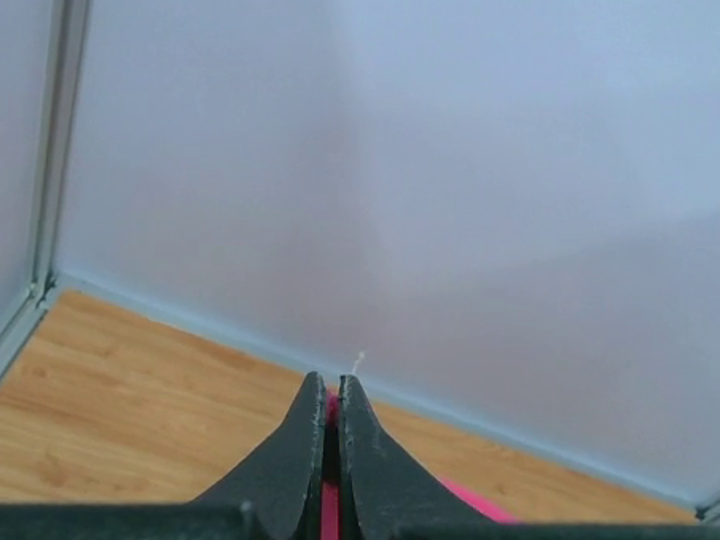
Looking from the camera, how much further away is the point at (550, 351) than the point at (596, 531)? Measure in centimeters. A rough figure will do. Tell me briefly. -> Roughly 89 cm.
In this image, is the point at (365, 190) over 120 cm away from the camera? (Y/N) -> N
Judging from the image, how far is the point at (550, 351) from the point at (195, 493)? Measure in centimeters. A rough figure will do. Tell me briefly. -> 53 cm
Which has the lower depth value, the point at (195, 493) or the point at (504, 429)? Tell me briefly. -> The point at (195, 493), it seems.
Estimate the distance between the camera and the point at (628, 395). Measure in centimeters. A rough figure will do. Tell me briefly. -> Roughly 96 cm from the viewpoint.
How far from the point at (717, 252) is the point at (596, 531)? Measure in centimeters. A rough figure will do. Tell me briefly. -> Straight line: 88 cm.
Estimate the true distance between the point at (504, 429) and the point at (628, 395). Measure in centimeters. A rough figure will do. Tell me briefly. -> About 20 cm apart.
